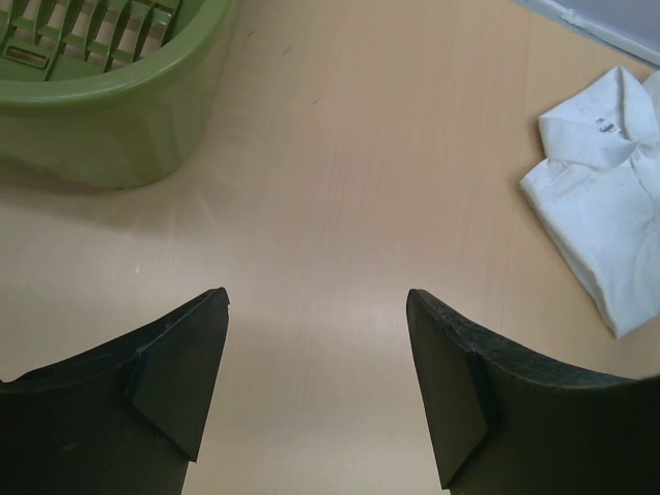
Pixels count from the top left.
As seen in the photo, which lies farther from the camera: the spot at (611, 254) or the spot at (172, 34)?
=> The spot at (611, 254)
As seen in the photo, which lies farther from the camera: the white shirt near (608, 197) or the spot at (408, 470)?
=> The white shirt near (608, 197)
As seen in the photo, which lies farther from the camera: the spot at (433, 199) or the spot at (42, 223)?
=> The spot at (433, 199)
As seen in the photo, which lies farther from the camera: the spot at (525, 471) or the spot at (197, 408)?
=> The spot at (197, 408)
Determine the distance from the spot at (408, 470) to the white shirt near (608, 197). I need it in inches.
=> 13.4 inches
